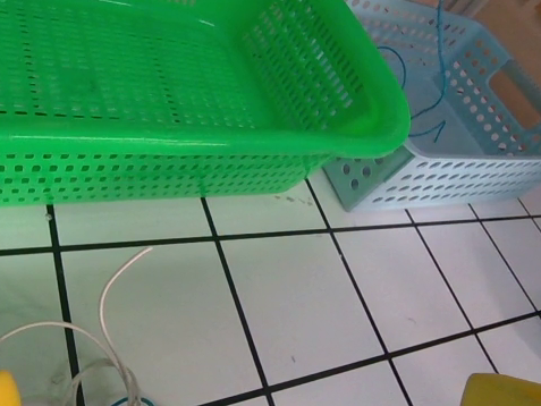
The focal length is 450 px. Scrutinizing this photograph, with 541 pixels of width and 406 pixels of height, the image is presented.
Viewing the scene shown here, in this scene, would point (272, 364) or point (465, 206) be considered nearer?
point (272, 364)

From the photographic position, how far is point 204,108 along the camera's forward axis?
14.02 inches

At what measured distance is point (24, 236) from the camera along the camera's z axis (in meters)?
0.230

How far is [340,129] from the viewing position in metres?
0.328

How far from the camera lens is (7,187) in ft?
0.666

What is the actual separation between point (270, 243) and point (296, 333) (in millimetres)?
66

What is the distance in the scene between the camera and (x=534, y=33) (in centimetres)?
68.1

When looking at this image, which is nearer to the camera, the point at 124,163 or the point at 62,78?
the point at 124,163

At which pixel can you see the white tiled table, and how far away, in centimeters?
(326, 286), 31.4 centimeters

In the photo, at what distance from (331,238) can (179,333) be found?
14.9cm

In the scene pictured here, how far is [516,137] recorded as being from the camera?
1.737 feet

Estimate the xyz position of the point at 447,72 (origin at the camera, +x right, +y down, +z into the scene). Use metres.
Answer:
(0.220, -0.163, 0.590)

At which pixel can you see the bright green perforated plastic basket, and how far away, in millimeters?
[100,83], 316 millimeters

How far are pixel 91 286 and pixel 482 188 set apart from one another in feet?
1.184

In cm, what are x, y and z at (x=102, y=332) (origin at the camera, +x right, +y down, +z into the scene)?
(-8.7, 6.7, 22.1)

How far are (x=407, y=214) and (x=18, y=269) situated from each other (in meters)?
0.317

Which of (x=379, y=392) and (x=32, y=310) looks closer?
(x=32, y=310)

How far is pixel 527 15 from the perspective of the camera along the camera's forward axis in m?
0.691

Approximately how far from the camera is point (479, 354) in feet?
1.143
